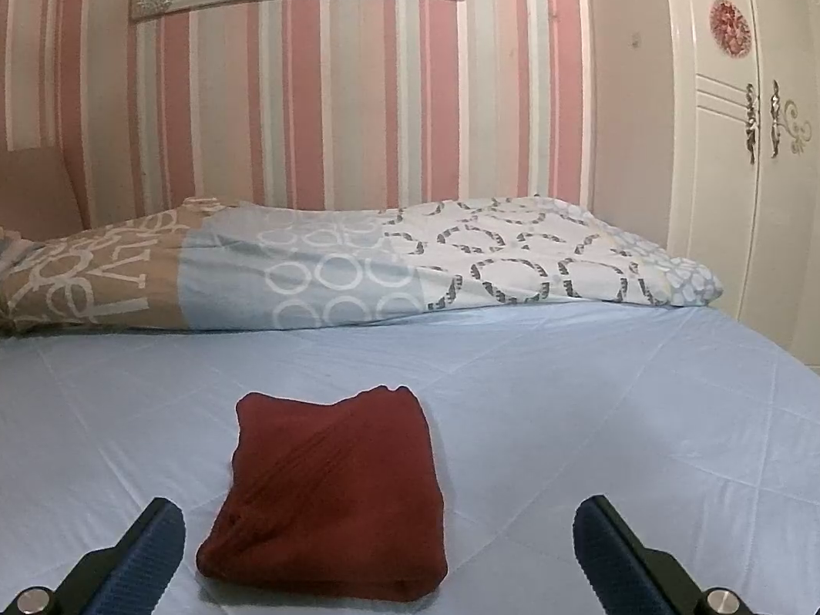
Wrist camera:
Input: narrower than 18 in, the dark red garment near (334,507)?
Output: Yep.
